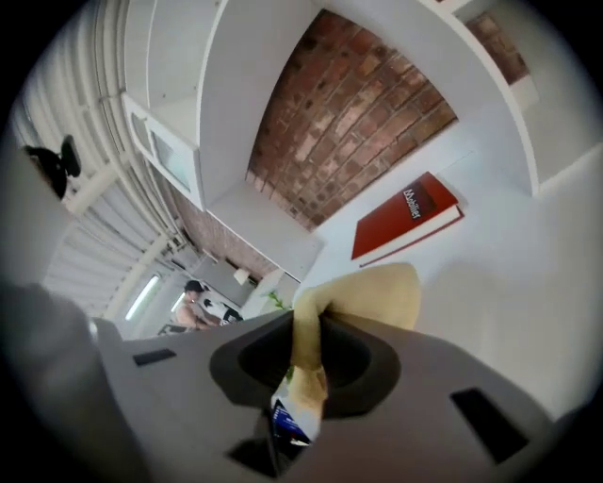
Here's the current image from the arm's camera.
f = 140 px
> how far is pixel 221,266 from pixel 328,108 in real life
Taking depth into account, pixel 328,108 and pixel 221,266 are 2.518 meters apart.
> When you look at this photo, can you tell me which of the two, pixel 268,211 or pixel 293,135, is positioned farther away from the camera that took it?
Comparing pixel 293,135 and pixel 268,211, the more distant object is pixel 268,211.
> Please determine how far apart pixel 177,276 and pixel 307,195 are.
distance from pixel 177,276 to pixel 307,195 is roughly 4.796 meters
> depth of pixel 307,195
Pixel 307,195 sits 0.646 meters from the camera.
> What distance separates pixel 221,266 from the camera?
The picture puts pixel 221,266 at a depth of 2.184 meters.
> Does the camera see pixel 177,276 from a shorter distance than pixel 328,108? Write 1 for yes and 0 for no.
0
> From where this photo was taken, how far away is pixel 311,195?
The camera sees pixel 311,195 at a depth of 0.636 meters.
